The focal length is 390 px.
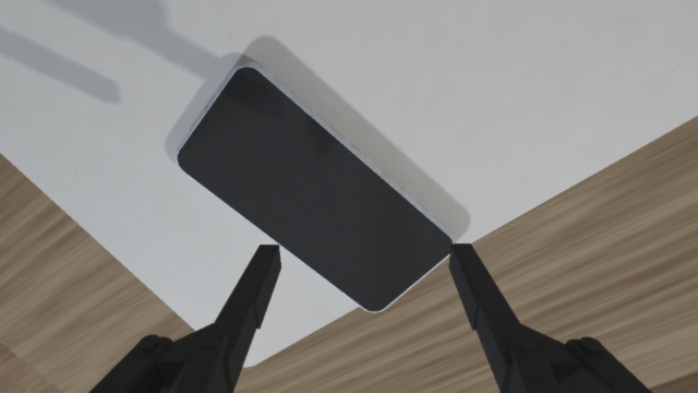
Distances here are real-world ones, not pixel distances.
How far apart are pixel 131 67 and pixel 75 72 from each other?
31 mm

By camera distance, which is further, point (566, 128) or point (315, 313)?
point (315, 313)

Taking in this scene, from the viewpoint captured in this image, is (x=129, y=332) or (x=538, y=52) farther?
(x=129, y=332)

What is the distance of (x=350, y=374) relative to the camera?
0.901 feet

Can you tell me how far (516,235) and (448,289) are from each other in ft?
0.173

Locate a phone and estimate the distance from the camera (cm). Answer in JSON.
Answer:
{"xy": [311, 190], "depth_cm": 21.0}

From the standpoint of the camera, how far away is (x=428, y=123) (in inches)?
7.86

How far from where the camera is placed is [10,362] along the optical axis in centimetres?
140.0

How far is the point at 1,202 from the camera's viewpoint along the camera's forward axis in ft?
0.781

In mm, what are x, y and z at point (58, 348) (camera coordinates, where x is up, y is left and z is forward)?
(-112, 215, 285)

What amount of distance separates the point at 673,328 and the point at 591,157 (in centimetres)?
13.2

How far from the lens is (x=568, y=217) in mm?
215

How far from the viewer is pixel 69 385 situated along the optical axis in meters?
0.301

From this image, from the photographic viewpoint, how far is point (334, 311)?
0.252 meters

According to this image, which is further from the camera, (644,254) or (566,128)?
(644,254)

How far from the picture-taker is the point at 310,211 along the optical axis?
215mm

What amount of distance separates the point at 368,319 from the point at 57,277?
0.210 metres

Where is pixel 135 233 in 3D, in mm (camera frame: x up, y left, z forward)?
(-23, 132, 239)
